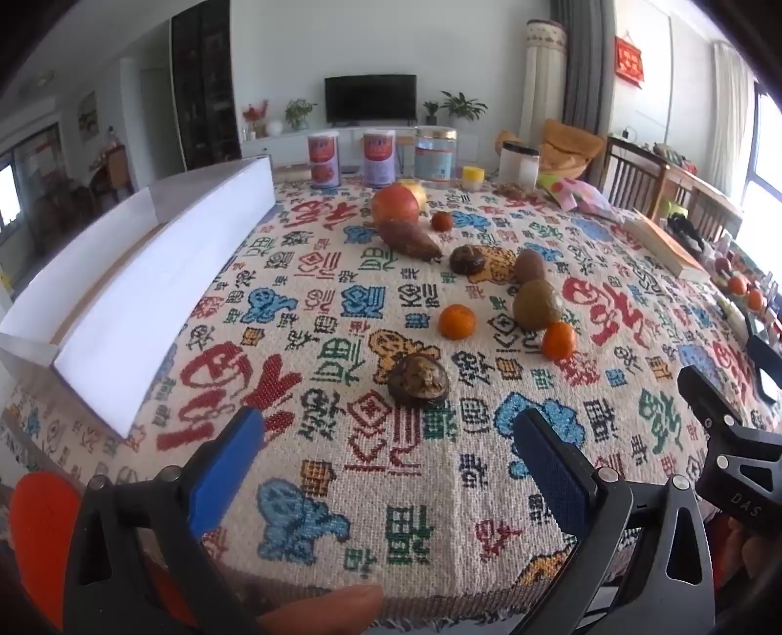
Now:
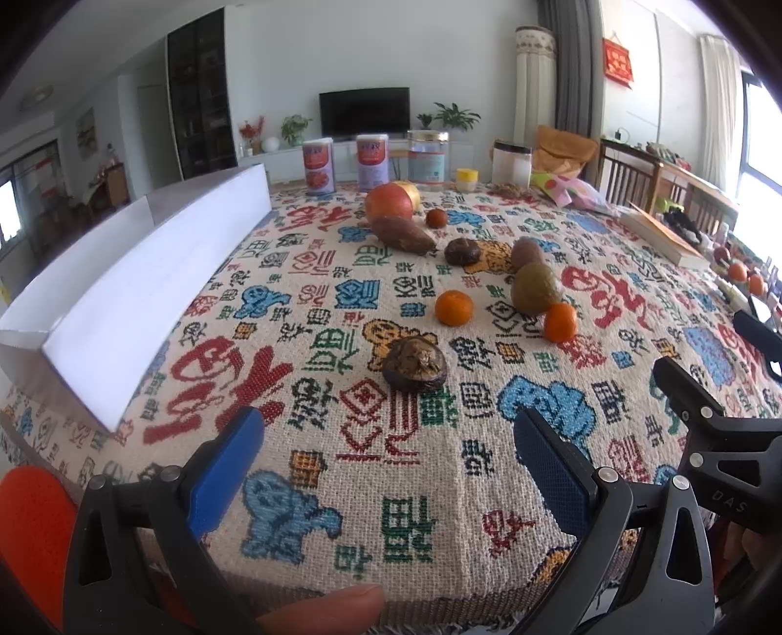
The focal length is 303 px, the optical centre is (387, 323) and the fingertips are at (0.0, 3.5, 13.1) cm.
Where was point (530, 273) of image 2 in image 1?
[532, 292]
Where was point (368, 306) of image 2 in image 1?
[374, 316]
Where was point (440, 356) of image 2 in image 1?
[443, 373]
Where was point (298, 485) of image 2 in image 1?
[309, 493]
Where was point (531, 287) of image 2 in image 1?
[532, 304]
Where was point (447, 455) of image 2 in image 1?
[446, 468]
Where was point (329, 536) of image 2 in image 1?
[338, 540]
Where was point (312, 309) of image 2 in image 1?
[319, 316]
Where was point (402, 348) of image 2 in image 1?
[407, 365]
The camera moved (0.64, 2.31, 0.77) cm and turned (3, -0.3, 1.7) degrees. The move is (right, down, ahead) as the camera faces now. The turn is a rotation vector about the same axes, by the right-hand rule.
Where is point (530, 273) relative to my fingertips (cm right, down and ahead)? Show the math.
Same point in image 1: (532, 292)
Lens distortion: small
Corrected for the turn = (532, 292) rotated by (-3, 0.3, -1.7) degrees = (533, 304)
Shift in y = 304 - 273 = 31 px
Pixels from centre = 304 - 323 = -19 px
Depth = (focal length * move down - pixels from centre * move ahead) / shift = (303 * 2.31 - (-19) * 0.77) / 31 = (699.93 - (-14.63)) / 31 = 714.56 / 31 = 23.1 cm
Right of the camera ~ 12.0 cm
Down from the camera ~ -4.2 cm
Offset = (right, down, depth) - fingertips = (12.0, -4.2, 23.1) - (0.0, 3.5, 13.1) = (12.0, -7.7, 10.0) cm
Between the fingers? no
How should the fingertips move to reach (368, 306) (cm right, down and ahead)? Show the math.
Same point in image 1: (374, 316)
Lens distortion: small
Corrected for the turn = (374, 316) rotated by (-3, 0.3, -1.7) degrees = (376, 332)
Shift in y = 332 - 306 = 26 px
Pixels from centre = 332 - 323 = 9 px
Depth = (focal length * move down - pixels from centre * move ahead) / shift = (303 * 2.31 - 9 * 0.77) / 26 = (699.93 - 6.93) / 26 = 693 / 26 = 26.7 cm
Right of the camera = (x - centre x) * depth / focal length = (368 - 387) * 26.7 / 303 = -1.7 cm
Down from the camera = (y - centre y) * depth / focal length = (306 - 323) * 26.7 / 303 = -1.5 cm
Offset = (right, down, depth) - fingertips = (-1.7, -1.5, 26.7) - (0.0, 3.5, 13.1) = (-1.7, -5.0, 13.6) cm
Between the fingers? no
